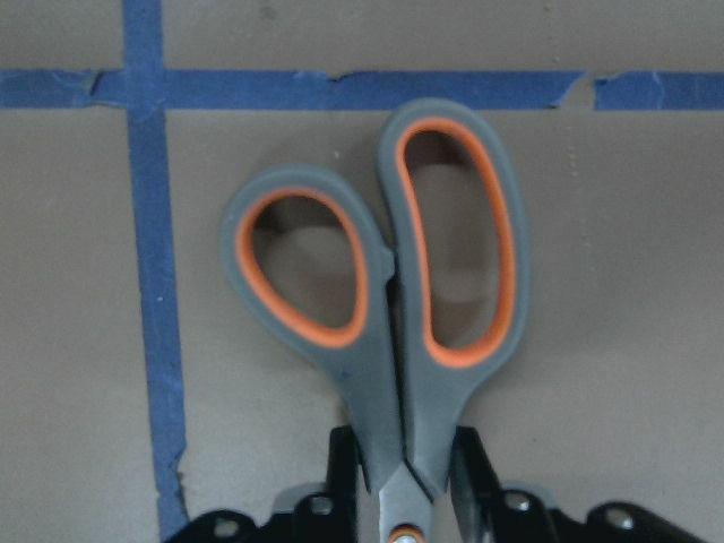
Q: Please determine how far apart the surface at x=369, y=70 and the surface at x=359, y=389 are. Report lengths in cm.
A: I'd say 8.4 cm.
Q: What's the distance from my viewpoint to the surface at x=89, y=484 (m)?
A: Close to 0.156 m.
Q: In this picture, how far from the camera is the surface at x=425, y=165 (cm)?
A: 14.0 cm.
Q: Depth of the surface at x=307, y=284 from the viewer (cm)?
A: The depth is 14.6 cm.
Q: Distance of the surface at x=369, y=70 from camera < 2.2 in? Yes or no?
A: No
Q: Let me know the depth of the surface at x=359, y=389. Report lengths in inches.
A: I'd say 5.4 in.
